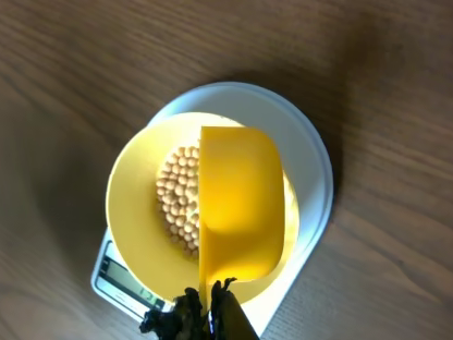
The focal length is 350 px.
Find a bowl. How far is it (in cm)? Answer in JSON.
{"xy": [127, 207], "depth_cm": 23.5}
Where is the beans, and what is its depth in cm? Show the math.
Pixel: (176, 198)
Edges: (177, 147), (177, 237)
Apparent size = 237 - 147 = 90 px
Actual size ≈ 6.5 cm
Depth = focal length · actual size / apparent size = 350 · 6.5 / 90 = 25.3 cm
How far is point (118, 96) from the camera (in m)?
0.305
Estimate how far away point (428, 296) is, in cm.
24.7
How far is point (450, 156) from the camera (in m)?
0.231
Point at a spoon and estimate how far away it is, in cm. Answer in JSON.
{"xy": [239, 207], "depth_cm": 10.5}
